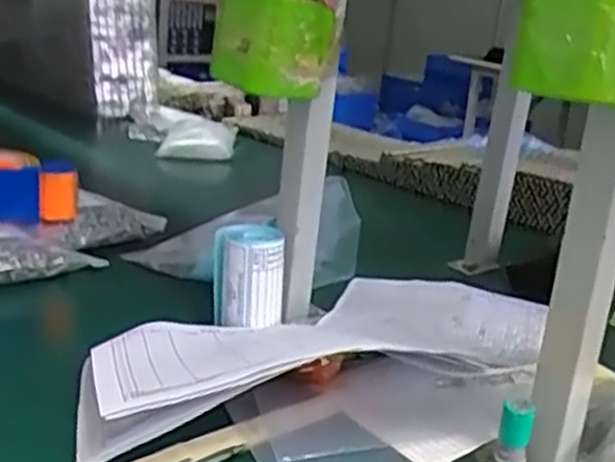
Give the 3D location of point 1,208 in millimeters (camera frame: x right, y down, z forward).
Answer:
(-364, -27, 955)

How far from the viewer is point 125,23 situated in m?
1.90

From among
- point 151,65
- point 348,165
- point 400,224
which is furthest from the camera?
point 151,65

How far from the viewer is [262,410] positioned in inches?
25.40

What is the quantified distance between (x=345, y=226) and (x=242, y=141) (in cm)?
93.3

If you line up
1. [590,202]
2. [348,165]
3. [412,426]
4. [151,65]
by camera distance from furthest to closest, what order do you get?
[151,65]
[348,165]
[412,426]
[590,202]

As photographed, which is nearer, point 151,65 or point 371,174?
point 371,174

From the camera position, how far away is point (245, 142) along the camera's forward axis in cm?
176.1

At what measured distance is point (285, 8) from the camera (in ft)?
2.12

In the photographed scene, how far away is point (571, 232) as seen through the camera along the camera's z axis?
0.53m

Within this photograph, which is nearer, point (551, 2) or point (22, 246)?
point (551, 2)

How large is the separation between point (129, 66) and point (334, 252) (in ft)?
4.00

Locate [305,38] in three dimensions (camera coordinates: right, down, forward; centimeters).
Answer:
(-0.1, -16.1, 65.9)

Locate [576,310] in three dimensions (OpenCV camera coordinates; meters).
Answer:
(0.184, 0.054, 0.538)

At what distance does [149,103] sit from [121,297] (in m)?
1.11

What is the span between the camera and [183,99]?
2017 mm

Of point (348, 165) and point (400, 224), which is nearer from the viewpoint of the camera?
point (400, 224)

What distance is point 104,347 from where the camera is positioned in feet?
2.20

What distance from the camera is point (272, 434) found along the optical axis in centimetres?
60.2

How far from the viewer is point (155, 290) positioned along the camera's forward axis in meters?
0.90

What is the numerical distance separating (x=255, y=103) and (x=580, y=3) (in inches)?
58.58

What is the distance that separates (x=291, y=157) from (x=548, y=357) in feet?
1.04

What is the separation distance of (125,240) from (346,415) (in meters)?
0.45
